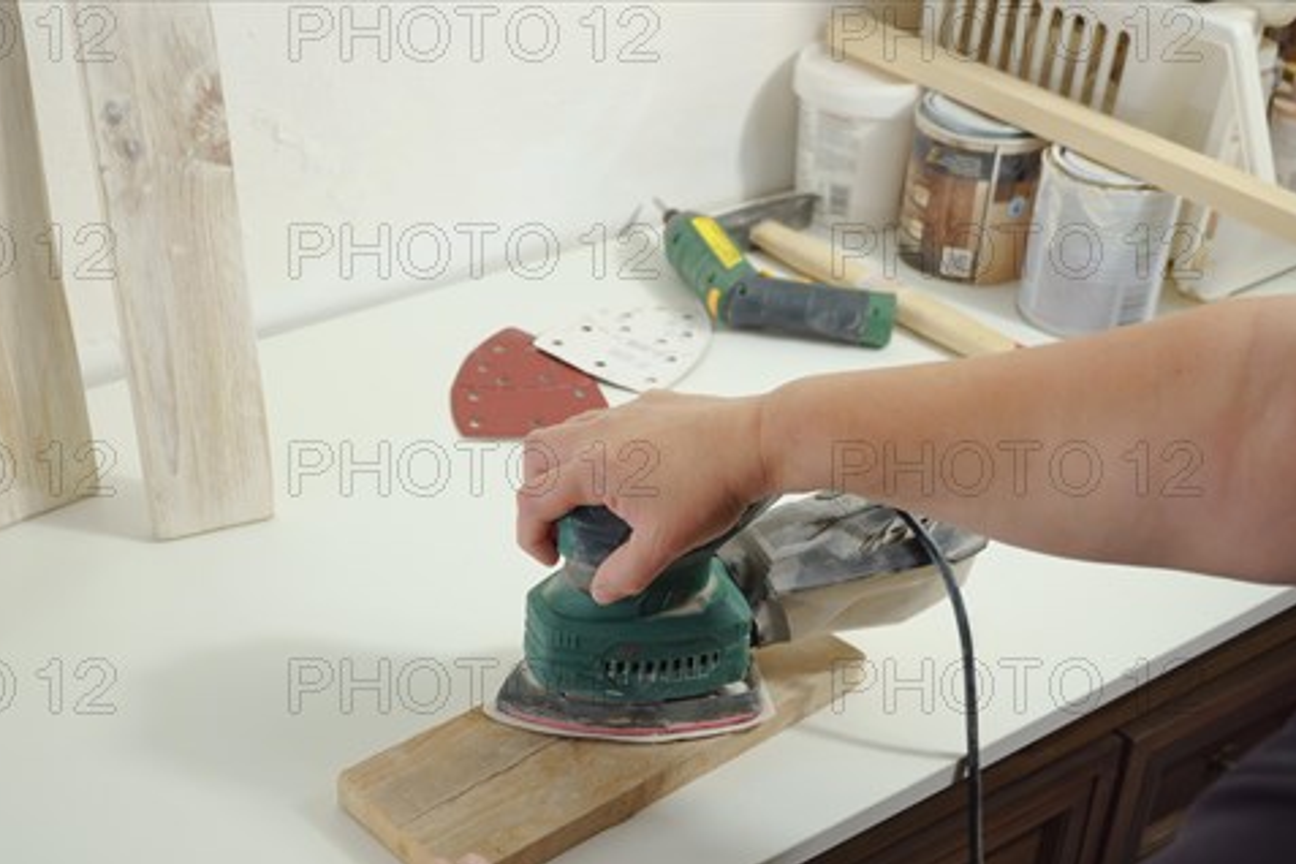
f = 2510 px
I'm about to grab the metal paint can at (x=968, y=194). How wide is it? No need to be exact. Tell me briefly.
Width-wise, the metal paint can at (x=968, y=194) comes in at 9 cm.

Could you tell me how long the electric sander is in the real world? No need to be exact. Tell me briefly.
The estimate for the length of the electric sander is 29 cm.

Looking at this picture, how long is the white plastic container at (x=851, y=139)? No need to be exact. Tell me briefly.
Measured end to end, the white plastic container at (x=851, y=139) is approximately 13 cm.

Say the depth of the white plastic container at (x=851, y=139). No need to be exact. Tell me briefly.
From the viewpoint of this photo, the white plastic container at (x=851, y=139) is 182 cm away.

